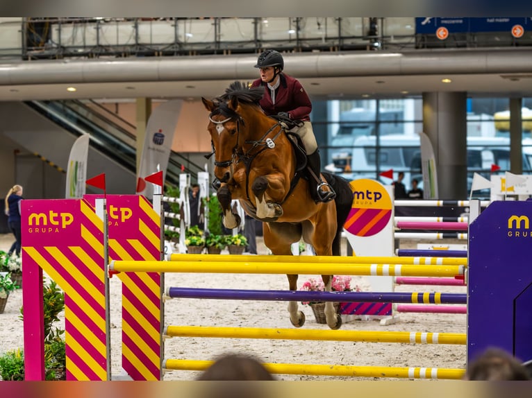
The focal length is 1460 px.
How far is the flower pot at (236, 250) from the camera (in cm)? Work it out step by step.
Endpoints: (227, 249), (244, 249)
Real size ≈ 30.8 cm
Size in the image = 244 - 227 = 17 px
Distance = focal length * real size / size in the image = 1460 * 30.8 / 17 = 2645.2 cm
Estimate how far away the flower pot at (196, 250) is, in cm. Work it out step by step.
Endpoints: (186, 249), (203, 249)
Real size ≈ 29.3 cm
Size in the image = 203 - 186 = 17 px
Distance = focal length * real size / size in the image = 1460 * 29.3 / 17 = 2516.4 cm
